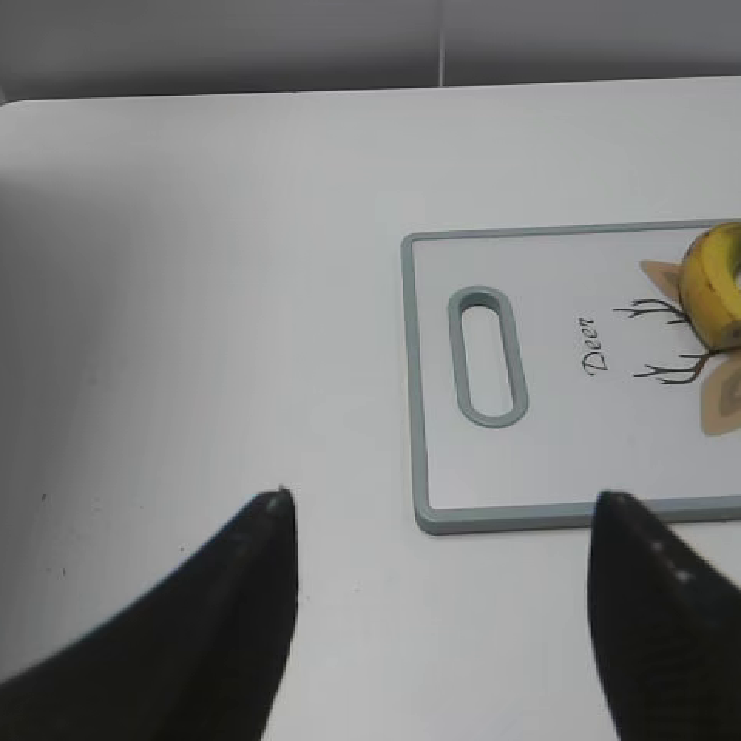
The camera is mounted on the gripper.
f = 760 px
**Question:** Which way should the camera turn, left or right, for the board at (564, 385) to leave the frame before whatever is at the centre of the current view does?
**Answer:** Left

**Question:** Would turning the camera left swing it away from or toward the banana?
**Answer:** Away from

